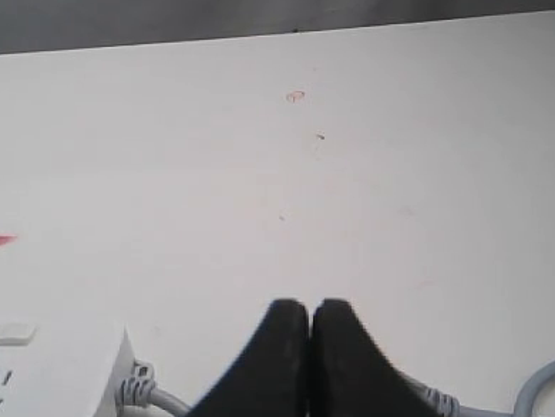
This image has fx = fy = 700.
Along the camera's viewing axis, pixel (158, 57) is 64.7 centimetres out.
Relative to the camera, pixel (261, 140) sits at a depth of 51.7 centimetres.
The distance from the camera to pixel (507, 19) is 66.6 centimetres.
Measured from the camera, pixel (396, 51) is 62.5 centimetres away.
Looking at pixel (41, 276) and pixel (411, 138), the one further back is pixel (411, 138).
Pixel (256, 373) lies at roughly 9.0 centimetres from the camera.
